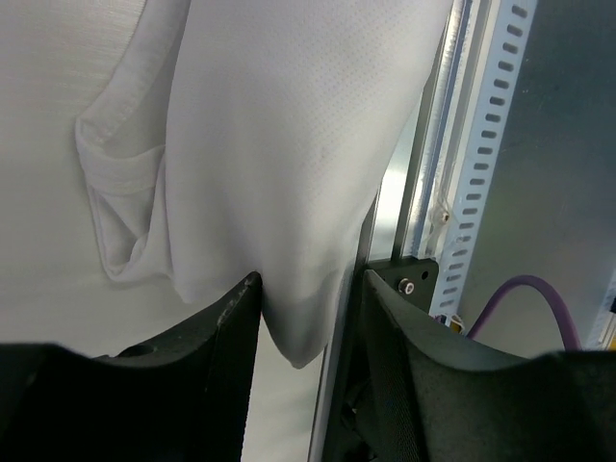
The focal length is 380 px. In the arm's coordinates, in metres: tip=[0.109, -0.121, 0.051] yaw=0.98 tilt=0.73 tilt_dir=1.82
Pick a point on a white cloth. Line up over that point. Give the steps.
White cloth: at (285, 100)
Where the gripper would land: (309, 279)
Offset right in the image ≈ -0.012 m
Offset up in the image ≈ 0.068 m
Image right, in the arm's axes = (cos(yaw), sin(yaw)) = (cos(0.98), sin(0.98)) = (0.557, 0.830)
Image up, in the arm's axes = (-sin(yaw), cos(yaw)) = (-0.830, 0.557)
Move = offset right × image right + offset up × image up = -0.012 × (0.557, 0.830) + 0.068 × (-0.830, 0.557) = (-0.063, 0.028) m
New position = tip + move = (0.109, -0.121) + (-0.063, 0.028) = (0.046, -0.093) m
Distance to move = √((-0.063)² + 0.028²) = 0.069 m
Already lined up (within 0.02 m)? 0.069 ≥ 0.02, so no
